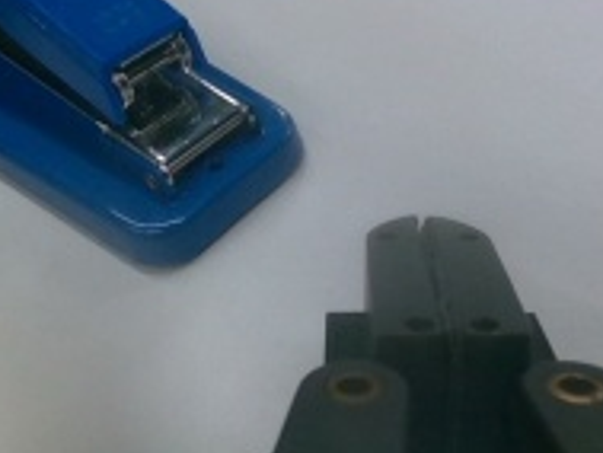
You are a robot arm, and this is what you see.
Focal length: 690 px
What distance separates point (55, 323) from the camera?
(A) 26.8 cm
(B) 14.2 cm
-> (B) 14.2 cm
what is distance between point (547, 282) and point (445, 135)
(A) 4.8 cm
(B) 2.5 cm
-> (A) 4.8 cm
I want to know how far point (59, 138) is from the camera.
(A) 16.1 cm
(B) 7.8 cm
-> (A) 16.1 cm
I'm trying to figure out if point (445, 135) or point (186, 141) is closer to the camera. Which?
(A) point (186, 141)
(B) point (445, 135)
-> (A) point (186, 141)
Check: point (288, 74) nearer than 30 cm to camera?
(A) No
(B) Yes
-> (B) Yes
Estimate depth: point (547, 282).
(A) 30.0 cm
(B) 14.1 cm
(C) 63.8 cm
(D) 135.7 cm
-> (B) 14.1 cm
